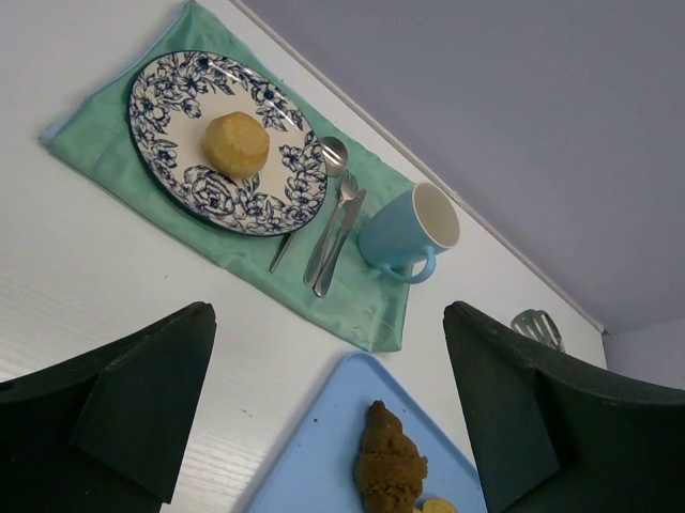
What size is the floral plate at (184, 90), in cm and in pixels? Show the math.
Real size ~ 21.1 cm
Edges: (143, 69), (311, 220)
Size in the image = sqrt((311 - 143)**2 + (220 - 69)**2) = 226 px
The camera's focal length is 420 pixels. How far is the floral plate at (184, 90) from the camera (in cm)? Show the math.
Depth = focal length * real size / size in the image = 420 * 21.1 / 226 = 39.2 cm
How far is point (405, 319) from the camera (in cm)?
49.3
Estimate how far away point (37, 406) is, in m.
0.064
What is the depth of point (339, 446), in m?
0.392
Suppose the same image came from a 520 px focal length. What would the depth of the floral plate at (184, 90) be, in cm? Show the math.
Depth = focal length * real size / size in the image = 520 * 21.1 / 226 = 48.5 cm
